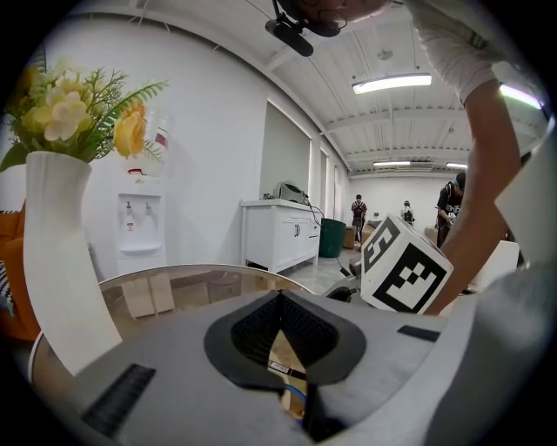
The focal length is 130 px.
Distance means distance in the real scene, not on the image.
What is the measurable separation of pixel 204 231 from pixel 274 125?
1903 mm

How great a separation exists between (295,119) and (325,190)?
2022 millimetres

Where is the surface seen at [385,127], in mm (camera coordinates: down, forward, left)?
(-2318, 2208, -2570)

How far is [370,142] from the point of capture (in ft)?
9.710

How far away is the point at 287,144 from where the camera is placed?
2091 millimetres

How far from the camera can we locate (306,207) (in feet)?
4.741

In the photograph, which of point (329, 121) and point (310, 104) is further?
point (329, 121)

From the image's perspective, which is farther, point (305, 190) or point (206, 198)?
point (305, 190)

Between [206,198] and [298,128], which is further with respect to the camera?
[298,128]

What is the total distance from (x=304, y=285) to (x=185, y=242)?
1.175 m

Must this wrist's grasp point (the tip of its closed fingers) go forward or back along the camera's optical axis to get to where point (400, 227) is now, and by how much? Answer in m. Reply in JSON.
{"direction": "back", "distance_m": 0.027}

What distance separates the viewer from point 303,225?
57.52 inches

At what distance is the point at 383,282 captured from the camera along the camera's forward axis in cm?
7.7

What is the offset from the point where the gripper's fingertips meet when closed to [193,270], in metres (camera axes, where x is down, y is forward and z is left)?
(0.112, 0.295, 0.310)

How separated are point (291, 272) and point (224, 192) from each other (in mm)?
1200

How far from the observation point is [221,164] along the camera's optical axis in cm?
118.0

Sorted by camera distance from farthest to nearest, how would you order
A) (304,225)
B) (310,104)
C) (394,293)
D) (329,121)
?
(329,121), (310,104), (304,225), (394,293)

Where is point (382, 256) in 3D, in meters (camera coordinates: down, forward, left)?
(0.027, 0.090, -0.085)

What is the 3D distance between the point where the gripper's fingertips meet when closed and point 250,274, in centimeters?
37.2

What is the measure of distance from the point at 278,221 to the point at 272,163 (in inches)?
45.01

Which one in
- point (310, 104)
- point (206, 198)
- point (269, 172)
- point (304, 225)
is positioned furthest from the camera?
point (310, 104)

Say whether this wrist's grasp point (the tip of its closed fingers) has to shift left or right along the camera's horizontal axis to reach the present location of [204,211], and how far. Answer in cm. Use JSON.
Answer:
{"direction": "left", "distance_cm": 68.1}

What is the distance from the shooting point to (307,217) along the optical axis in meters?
1.521

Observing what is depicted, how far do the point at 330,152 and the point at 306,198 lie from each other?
2963 millimetres

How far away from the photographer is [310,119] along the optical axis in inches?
97.02

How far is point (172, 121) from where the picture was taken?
0.640 m

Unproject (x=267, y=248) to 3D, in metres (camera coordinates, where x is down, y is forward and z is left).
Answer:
(0.224, 1.167, 0.103)
